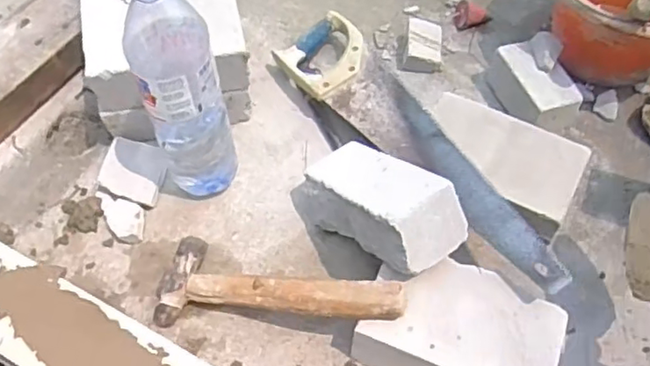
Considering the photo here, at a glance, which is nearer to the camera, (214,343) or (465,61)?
(214,343)

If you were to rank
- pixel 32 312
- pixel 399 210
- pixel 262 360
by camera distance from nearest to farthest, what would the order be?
1. pixel 32 312
2. pixel 399 210
3. pixel 262 360

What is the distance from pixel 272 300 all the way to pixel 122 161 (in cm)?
29.4

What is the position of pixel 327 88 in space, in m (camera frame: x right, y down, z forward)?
(0.003, -0.131, 0.852)

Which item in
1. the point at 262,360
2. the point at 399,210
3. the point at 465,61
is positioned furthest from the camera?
the point at 465,61

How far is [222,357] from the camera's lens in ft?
2.303

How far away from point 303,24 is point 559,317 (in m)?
0.602

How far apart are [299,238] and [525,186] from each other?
0.931ft

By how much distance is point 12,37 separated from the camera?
35.41 inches

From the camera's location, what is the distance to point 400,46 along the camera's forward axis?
93.5 cm

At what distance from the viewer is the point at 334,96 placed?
845 mm

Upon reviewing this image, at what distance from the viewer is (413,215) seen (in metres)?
0.601

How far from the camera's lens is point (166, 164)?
82.0 cm

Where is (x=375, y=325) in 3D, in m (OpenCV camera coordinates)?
(0.053, 0.149, 0.646)

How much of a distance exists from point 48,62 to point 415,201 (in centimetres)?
59.1

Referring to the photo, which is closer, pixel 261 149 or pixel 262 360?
pixel 262 360

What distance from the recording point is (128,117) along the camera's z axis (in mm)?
826

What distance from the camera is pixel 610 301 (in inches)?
28.85

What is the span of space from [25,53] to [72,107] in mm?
98

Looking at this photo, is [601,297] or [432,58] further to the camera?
[432,58]

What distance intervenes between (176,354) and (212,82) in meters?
0.301

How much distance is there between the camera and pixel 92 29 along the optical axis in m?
0.773

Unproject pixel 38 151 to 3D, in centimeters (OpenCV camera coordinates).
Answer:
(-40.4, -4.4, 87.0)
